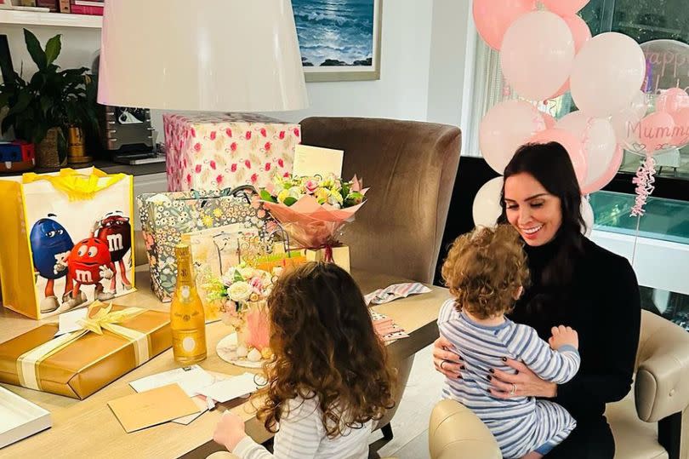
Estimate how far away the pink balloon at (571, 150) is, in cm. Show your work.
Edge pixels: (531, 137), (583, 180)
True size: about 24.4 cm
Size in the image = sqrt((583 - 531)^2 + (180 - 137)^2) = 67 px
Focal length: about 650 px
Depth = focal length * true size / size in the image = 650 * 24.4 / 67 = 236.7 cm
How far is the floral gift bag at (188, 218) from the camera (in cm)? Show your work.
Edge pixels: (145, 249), (267, 228)
True size: about 32.0 cm
Size in the image = sqrt((267 - 145)^2 + (249 - 228)^2) = 124 px
Depth = focal length * true size / size in the image = 650 * 32.0 / 124 = 167.7 cm
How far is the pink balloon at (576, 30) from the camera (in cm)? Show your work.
Edge pixels: (563, 16), (577, 52)
True size: about 14.8 cm
Size in the image = sqrt((577 - 563)^2 + (52 - 16)^2) = 39 px
Depth = focal length * true size / size in the image = 650 * 14.8 / 39 = 246.7 cm
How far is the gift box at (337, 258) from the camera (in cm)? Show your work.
Edge pixels: (306, 260), (350, 257)
True size: about 11.7 cm
Size in the image = sqrt((350 - 306)^2 + (260 - 257)^2) = 44 px
Depth = focal length * true size / size in the image = 650 * 11.7 / 44 = 172.8 cm
